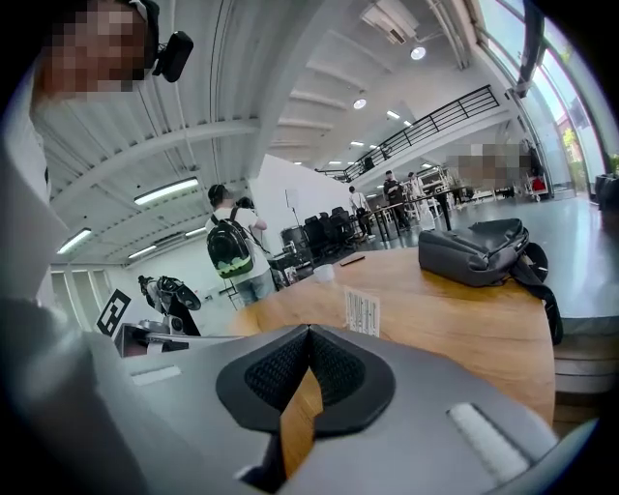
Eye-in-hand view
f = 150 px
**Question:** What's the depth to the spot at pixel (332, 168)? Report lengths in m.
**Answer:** The depth is 5.757 m.

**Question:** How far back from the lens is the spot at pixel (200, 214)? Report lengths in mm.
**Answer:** Maybe 3790 mm.

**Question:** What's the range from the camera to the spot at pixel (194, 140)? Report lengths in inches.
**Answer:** The camera is 51.9 in from the spot at pixel (194, 140).

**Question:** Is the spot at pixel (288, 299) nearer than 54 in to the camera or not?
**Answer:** yes

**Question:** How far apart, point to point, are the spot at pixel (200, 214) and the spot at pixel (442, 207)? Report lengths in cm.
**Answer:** 541.0 cm

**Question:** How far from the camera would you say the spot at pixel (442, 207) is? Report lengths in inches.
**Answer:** Somewhere near 47.2 in.

